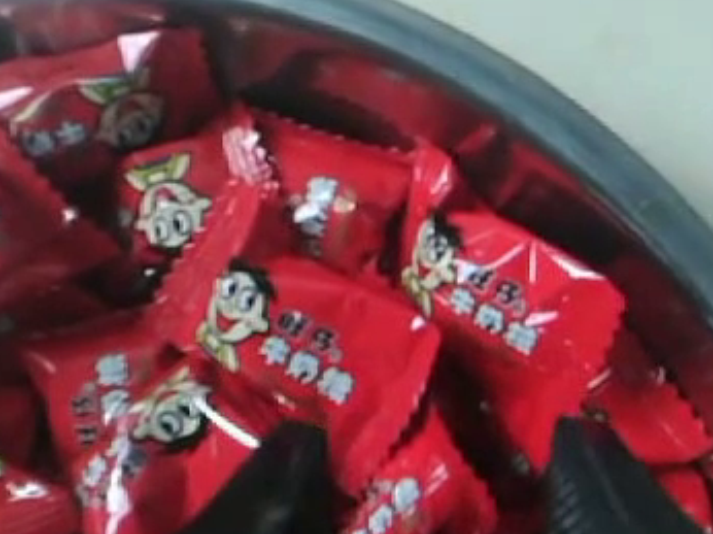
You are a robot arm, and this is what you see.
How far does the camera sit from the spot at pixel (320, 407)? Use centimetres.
approximately 14.8 cm
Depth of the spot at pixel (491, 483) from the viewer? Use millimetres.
approximately 152 mm
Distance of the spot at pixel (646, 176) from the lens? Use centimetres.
approximately 13.2 cm
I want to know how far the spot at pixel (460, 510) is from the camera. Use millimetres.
approximately 134 mm
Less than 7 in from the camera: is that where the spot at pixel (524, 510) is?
yes
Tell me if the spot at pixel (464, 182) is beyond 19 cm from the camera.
no
